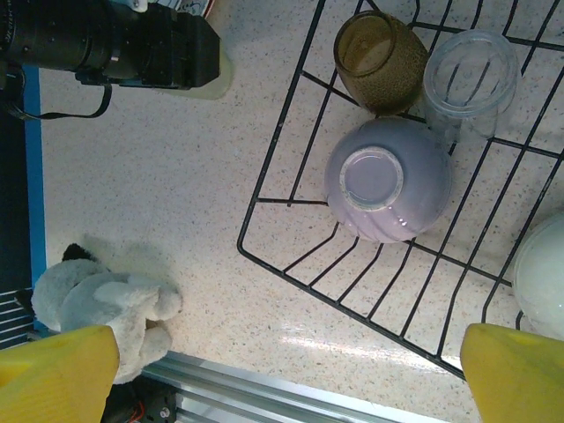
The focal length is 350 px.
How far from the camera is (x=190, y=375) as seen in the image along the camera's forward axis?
1.614ft

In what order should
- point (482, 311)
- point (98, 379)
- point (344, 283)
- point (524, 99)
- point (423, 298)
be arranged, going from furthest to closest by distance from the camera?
point (344, 283) > point (423, 298) > point (482, 311) > point (524, 99) > point (98, 379)

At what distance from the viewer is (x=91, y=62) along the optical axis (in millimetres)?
247

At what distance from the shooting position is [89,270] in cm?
52.2

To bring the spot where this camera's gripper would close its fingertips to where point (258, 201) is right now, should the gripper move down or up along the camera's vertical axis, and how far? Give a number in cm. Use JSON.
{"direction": "up", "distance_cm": 4.6}

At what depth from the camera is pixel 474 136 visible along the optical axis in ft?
0.943

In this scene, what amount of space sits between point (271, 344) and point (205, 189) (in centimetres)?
21.8

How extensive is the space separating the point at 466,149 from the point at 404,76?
10.1cm

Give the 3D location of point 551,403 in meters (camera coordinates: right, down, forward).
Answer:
(0.050, 0.035, 0.063)

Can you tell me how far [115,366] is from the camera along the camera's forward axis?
0.095 m

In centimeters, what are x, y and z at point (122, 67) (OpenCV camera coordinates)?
(-12.7, -11.7, 27.0)

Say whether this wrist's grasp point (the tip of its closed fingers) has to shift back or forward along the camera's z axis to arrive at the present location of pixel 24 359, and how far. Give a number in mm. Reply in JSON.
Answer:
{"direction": "back", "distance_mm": 21}

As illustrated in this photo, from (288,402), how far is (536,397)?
1.305 feet

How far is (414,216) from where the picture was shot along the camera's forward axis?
0.902ft

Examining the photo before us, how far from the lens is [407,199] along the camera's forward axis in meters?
0.265

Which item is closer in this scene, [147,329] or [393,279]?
[393,279]

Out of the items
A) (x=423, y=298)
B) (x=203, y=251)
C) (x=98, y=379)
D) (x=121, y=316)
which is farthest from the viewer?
(x=203, y=251)

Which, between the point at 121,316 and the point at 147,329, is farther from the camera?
the point at 147,329

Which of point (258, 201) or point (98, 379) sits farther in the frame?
point (258, 201)

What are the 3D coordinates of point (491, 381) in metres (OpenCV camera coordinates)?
(0.049, 0.040, 0.081)

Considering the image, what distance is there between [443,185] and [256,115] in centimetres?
24.2

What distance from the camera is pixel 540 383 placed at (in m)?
0.066

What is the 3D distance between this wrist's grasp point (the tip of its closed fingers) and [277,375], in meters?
0.370

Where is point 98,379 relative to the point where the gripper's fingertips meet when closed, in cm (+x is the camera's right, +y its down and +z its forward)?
(-4.8, 0.6, -0.8)

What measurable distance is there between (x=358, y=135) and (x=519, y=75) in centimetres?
11.5

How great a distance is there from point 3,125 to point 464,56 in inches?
31.50

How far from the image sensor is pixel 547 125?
0.289 meters
